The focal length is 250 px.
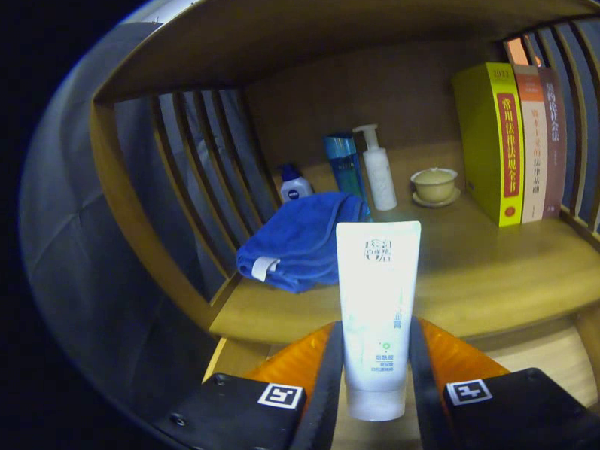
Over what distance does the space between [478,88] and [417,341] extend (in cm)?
33.6

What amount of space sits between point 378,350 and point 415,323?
2.8 centimetres

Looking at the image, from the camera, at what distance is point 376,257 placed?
11.0 centimetres

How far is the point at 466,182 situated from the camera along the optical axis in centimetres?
39.4

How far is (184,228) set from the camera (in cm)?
91.9

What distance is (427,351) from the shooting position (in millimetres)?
87

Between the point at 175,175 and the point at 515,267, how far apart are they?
456 mm

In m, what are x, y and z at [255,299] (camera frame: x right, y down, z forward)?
(-0.070, 0.121, 0.341)

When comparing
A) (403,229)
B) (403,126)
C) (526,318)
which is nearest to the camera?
(403,229)

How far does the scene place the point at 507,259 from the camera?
0.213m

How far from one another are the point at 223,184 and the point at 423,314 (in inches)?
14.62

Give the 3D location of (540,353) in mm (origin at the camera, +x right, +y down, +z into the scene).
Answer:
(305, 213, 166)

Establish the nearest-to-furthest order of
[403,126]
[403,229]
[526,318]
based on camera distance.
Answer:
[403,229], [526,318], [403,126]

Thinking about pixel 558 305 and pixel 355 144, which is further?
pixel 355 144

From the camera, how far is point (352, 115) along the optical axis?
41.0 centimetres

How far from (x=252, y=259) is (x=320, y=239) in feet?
0.349

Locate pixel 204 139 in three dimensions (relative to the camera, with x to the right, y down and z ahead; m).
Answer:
(-0.174, -0.161, 0.380)

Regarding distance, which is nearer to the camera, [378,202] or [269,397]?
[269,397]

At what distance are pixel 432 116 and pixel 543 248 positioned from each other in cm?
31.8

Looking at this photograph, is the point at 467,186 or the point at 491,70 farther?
the point at 467,186

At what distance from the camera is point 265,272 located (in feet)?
1.054

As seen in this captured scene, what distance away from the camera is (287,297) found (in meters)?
0.320

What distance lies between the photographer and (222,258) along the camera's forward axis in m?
0.378
